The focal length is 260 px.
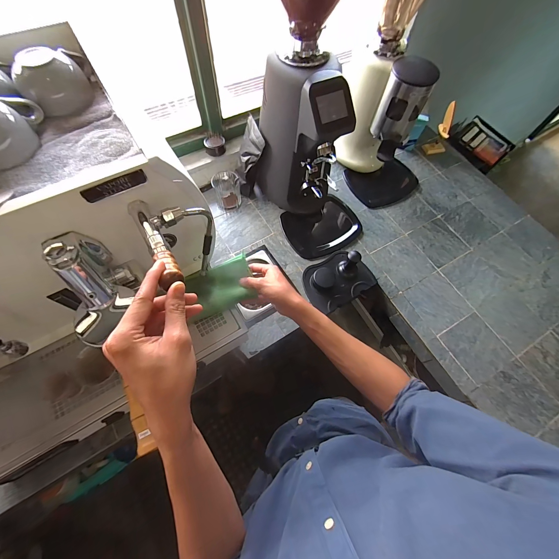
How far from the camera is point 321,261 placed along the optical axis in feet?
2.578

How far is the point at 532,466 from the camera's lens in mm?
250

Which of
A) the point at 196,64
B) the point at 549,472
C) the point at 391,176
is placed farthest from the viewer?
the point at 391,176

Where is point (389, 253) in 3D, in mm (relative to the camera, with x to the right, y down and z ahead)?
(339, -80, 816)

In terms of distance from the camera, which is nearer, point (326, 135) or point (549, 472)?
point (549, 472)

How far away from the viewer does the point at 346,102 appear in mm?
569

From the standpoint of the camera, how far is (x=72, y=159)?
1.194ft

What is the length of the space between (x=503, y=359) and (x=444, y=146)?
77.7 cm

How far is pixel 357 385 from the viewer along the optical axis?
0.481 meters

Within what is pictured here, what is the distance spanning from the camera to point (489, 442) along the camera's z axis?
0.297 meters

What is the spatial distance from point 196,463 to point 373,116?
92.6 cm

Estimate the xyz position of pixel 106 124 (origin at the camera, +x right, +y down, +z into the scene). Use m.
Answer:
(-0.258, -0.231, 0.393)

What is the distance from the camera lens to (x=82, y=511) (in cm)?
100.4

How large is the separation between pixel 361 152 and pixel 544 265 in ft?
2.226

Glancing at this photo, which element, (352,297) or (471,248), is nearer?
(352,297)

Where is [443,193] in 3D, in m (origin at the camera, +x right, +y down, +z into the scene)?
(0.573, -0.302, 0.923)

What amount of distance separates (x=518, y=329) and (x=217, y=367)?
0.819 meters

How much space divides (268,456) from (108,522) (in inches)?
41.24

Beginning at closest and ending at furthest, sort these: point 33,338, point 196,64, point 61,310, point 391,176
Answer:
point 33,338
point 61,310
point 196,64
point 391,176

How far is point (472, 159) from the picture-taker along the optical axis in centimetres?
131.2

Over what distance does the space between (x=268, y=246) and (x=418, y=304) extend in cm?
46.9

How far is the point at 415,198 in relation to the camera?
90.6cm

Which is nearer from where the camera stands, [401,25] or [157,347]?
[157,347]
